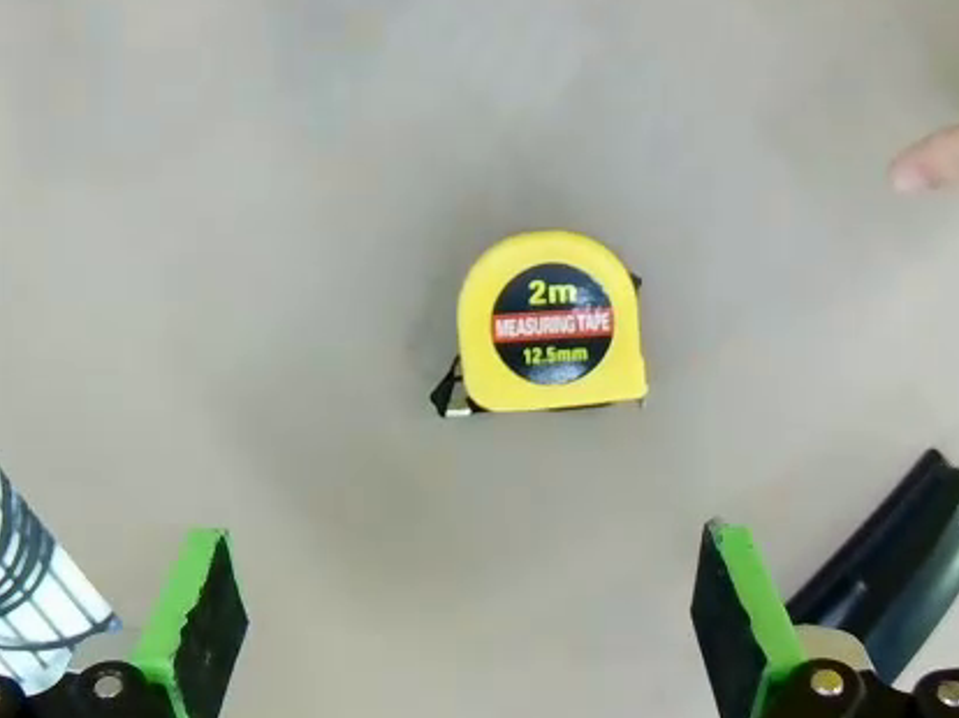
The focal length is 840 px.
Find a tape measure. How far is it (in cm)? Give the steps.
Pixel: (545, 309)
Edges: (459, 326), (637, 315)
Size in pixels = sqrt((637 - 459)**2 + (326 - 315)**2) = 178 px
True size ~ 5.7 cm
Distance from the camera = focal length * true size / size in pixels = 840 * 5.7 / 178 = 26.9 cm
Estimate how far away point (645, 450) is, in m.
0.293
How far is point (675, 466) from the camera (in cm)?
29.3
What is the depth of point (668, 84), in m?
0.274
